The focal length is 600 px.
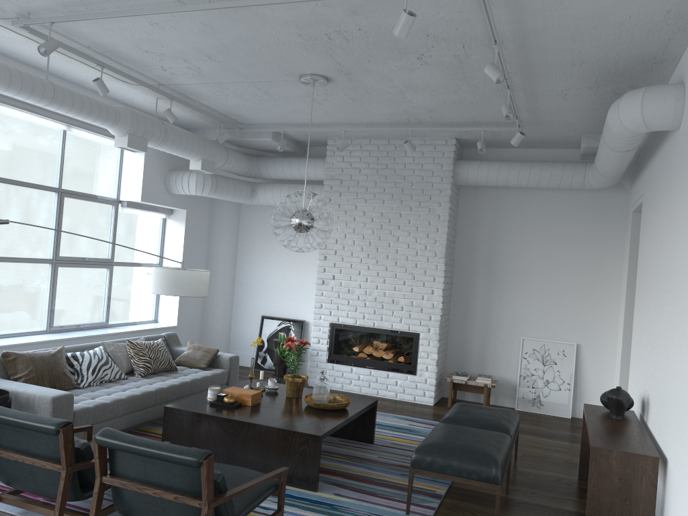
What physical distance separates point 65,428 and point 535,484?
3474 mm

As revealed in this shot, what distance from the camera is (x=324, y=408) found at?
15.8ft

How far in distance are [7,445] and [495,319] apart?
5668 mm

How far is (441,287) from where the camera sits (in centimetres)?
714

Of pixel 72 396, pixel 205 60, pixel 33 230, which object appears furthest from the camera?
pixel 33 230

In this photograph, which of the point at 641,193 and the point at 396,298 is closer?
the point at 641,193

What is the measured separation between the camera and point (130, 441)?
9.34ft

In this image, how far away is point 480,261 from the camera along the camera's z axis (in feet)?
24.9

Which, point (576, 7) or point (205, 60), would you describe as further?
point (205, 60)

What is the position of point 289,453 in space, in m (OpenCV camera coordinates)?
(-0.38, 1.38, 4.21)

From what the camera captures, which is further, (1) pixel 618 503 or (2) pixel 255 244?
(2) pixel 255 244

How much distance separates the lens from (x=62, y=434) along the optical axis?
2.99m

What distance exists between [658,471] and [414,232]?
403 cm

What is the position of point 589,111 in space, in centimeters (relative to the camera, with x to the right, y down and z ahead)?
(231, -138, 560)

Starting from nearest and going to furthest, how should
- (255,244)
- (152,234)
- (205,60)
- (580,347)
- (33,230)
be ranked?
(205,60)
(580,347)
(255,244)
(33,230)
(152,234)

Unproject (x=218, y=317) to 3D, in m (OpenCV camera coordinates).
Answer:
(-1.82, 0.86, 8.63)

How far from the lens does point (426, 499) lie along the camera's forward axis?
4.17m

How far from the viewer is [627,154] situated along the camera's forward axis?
4928mm

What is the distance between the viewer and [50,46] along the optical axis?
13.8 feet

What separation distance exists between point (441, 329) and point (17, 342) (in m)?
4.58

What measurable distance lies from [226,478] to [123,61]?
3.72 meters

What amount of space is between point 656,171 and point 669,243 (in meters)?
1.17

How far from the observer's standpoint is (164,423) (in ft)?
15.0
